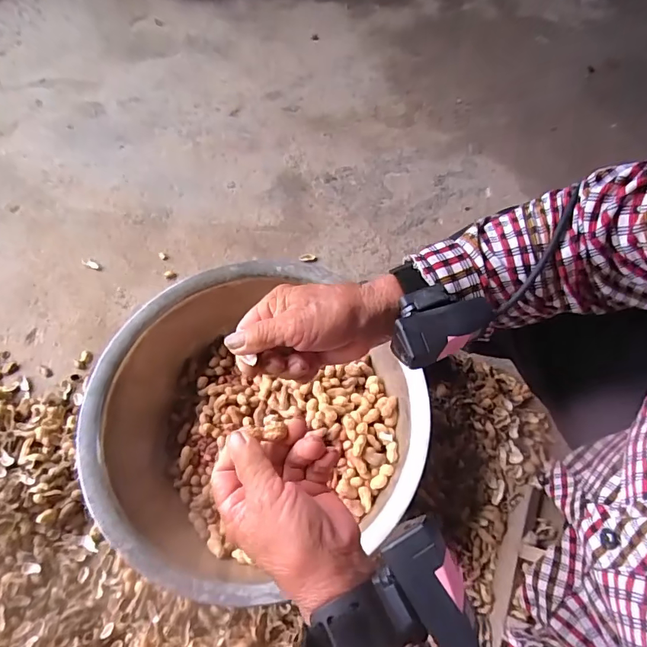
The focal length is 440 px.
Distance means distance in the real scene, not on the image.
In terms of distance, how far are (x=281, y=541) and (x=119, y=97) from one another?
1108mm

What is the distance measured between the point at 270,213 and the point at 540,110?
64.3 centimetres

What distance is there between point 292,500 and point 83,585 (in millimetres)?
532

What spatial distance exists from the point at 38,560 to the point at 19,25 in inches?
49.78

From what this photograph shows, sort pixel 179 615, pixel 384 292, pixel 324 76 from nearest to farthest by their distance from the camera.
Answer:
1. pixel 384 292
2. pixel 179 615
3. pixel 324 76

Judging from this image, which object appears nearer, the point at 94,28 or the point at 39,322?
the point at 39,322

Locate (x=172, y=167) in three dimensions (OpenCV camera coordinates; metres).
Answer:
(-0.330, -0.341, 0.972)

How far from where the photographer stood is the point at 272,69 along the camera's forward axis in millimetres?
1068

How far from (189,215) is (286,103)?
363mm

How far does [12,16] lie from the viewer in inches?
45.15

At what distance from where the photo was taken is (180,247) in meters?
0.886

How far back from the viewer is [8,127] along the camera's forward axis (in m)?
0.996

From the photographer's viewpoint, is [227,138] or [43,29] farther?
[43,29]

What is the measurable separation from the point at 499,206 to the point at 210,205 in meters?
0.594

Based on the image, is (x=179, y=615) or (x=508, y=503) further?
(x=508, y=503)

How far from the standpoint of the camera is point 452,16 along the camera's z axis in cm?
107.5

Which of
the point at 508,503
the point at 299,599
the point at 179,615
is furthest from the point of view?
the point at 508,503

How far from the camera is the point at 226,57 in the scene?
42.82 inches

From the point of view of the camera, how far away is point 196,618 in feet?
1.937

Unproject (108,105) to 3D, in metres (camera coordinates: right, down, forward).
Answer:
(-0.495, -0.504, 1.026)

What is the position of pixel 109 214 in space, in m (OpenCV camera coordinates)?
(-0.437, -0.222, 0.907)

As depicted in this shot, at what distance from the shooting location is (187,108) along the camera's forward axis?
1.037 m

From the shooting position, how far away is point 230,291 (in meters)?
0.724
